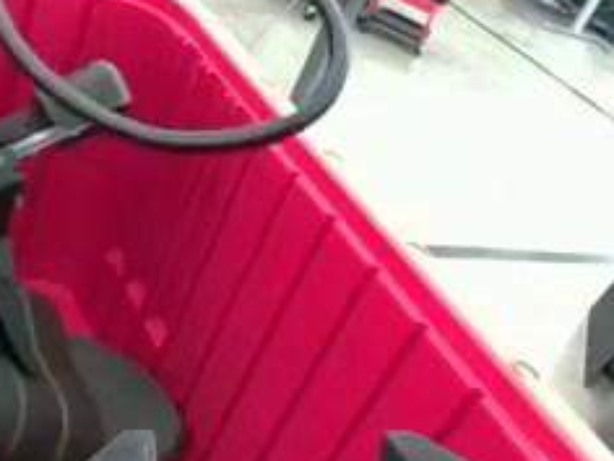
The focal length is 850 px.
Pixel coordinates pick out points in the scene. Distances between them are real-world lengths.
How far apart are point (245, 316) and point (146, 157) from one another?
12.5cm

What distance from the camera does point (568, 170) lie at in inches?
155.12

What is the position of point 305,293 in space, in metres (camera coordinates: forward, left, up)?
(0.342, 0.002, -0.026)

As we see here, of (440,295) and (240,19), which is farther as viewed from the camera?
(240,19)

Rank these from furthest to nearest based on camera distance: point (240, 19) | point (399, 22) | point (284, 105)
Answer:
point (399, 22), point (240, 19), point (284, 105)

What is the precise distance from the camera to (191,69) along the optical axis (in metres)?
0.425

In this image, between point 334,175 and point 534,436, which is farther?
point 334,175

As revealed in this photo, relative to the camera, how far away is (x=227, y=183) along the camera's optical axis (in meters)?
0.391

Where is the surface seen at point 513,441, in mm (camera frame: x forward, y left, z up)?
(262, -62, -65)

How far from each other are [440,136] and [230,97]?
3.348 metres

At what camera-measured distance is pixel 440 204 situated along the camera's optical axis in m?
3.090

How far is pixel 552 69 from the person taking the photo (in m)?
5.395

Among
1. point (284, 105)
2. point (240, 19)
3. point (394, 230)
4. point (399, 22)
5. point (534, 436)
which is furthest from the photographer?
point (399, 22)

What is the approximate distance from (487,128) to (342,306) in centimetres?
377.5

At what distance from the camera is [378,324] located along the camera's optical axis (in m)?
0.310

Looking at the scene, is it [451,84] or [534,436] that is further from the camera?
[451,84]

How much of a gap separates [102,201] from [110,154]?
0.029 metres

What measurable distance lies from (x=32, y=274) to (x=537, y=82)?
189.86 inches

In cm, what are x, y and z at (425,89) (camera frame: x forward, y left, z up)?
(410.6, -52.5, 63.7)

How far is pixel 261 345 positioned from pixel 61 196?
0.188m

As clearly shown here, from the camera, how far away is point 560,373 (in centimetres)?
243.4

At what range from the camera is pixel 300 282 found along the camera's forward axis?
0.346m

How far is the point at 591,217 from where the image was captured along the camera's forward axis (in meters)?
3.587
